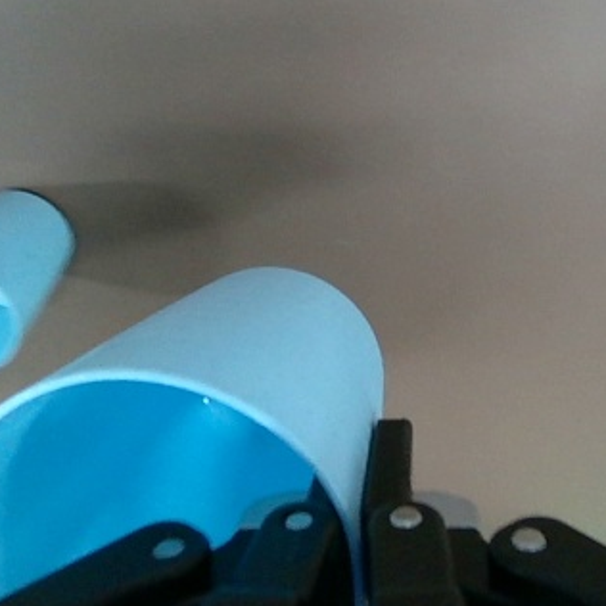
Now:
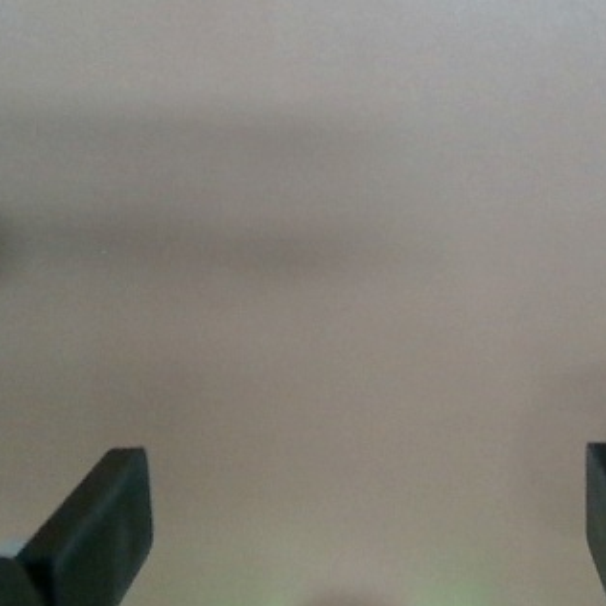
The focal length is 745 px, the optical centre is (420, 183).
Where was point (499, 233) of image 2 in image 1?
out of view
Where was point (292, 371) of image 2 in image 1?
out of view
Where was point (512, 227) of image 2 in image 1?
out of view
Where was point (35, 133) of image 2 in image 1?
[215, 93]
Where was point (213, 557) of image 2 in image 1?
hidden
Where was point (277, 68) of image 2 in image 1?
out of view
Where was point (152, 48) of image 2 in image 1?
out of view
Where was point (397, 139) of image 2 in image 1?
out of view
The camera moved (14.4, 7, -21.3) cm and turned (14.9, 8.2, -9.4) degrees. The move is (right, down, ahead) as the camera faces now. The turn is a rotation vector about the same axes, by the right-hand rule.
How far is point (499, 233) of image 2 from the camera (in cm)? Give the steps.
In image 1: out of view, so can't triangulate
Depth ≈ 61.6 cm
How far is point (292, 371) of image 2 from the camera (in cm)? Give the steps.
In image 1: out of view, so can't triangulate
Depth ≈ 63.5 cm
